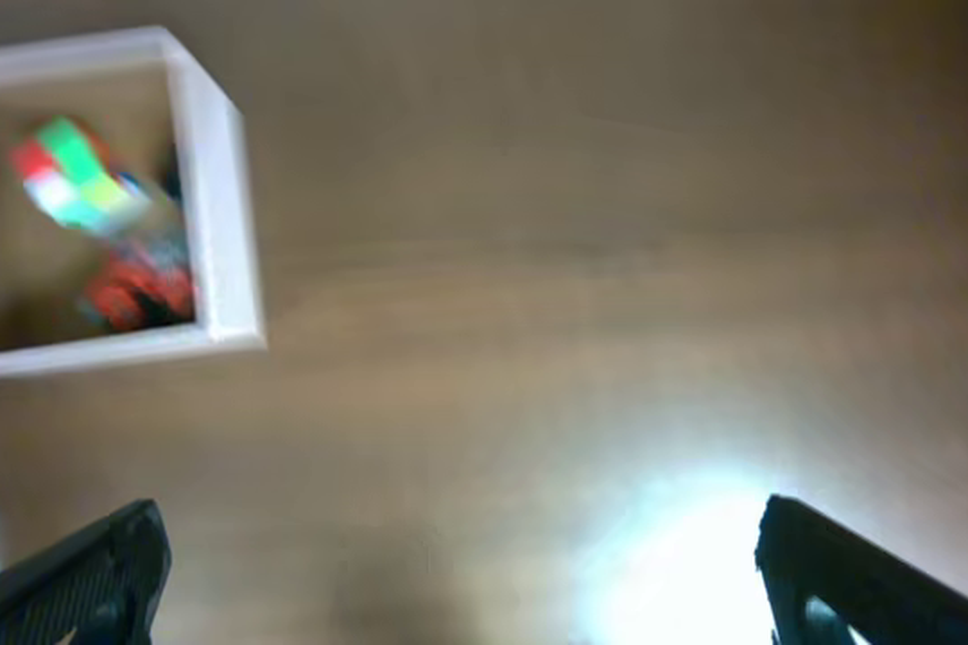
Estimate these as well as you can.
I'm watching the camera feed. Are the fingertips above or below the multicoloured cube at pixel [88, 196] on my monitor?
below

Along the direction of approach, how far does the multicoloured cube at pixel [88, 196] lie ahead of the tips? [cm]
33.6

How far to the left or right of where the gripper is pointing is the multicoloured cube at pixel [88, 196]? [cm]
left by 25.8

